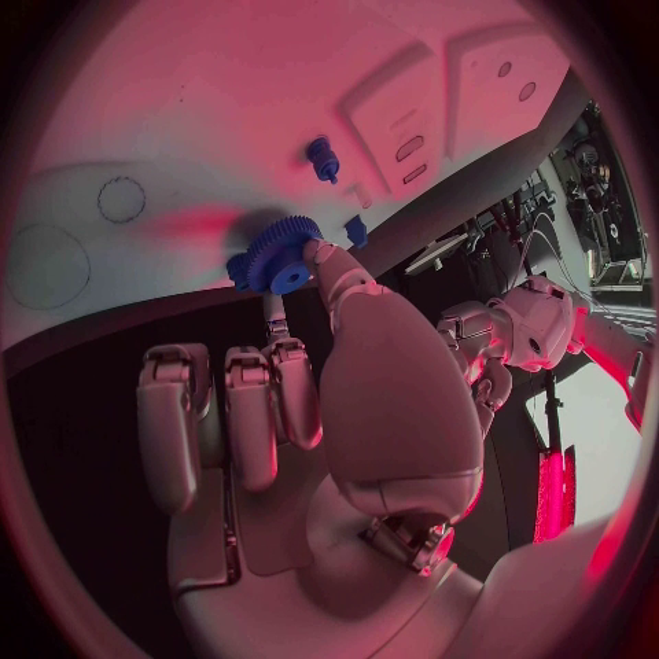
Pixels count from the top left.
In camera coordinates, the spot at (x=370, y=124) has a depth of 7.2 centimeters.
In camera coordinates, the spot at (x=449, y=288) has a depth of 201.9 centimeters.
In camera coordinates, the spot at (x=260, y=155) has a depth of 7.3 centimeters.
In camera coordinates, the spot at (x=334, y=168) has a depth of 8.5 centimeters.
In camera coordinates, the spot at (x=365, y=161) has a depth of 10.7 centimeters.
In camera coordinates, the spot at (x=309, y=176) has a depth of 10.2 centimeters.
